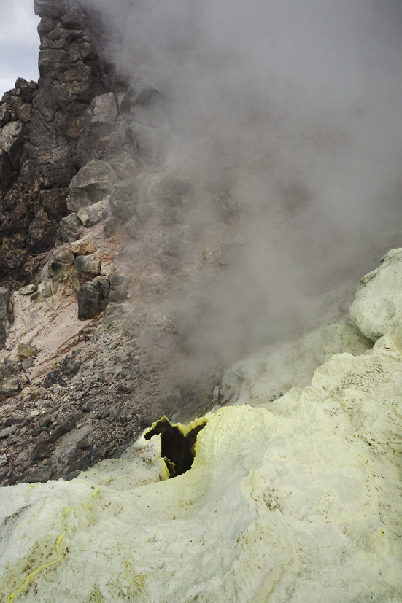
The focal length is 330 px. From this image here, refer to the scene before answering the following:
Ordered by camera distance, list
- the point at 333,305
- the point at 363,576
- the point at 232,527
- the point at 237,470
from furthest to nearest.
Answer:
the point at 333,305 → the point at 237,470 → the point at 232,527 → the point at 363,576

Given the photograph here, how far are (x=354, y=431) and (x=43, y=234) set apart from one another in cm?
1606

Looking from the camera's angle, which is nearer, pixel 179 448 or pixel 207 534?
pixel 207 534

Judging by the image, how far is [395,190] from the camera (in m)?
8.19

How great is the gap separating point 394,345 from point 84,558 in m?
3.36

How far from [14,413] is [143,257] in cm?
536

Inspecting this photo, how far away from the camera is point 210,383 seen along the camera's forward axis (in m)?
6.11

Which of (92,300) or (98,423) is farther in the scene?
(92,300)

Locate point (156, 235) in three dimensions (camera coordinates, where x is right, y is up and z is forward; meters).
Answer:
(-1.39, 2.07, 10.33)

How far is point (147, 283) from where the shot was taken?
31.6ft

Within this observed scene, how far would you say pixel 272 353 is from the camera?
5402 millimetres

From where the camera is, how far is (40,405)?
7.60 metres

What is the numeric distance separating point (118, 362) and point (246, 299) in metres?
3.33

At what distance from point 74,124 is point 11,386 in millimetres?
11970

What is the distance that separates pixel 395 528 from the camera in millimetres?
2074

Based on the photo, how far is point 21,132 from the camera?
15203mm

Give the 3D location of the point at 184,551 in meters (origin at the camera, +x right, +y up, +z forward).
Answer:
(-0.10, -1.58, 2.09)

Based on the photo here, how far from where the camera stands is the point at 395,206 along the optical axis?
7809 millimetres

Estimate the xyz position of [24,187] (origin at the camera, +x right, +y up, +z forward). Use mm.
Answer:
(-8363, 5391, 15711)

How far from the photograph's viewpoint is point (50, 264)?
11352 mm

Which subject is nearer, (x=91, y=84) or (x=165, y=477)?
(x=165, y=477)

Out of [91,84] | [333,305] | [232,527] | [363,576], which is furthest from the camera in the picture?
[91,84]

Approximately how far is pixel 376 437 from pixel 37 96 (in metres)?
18.3
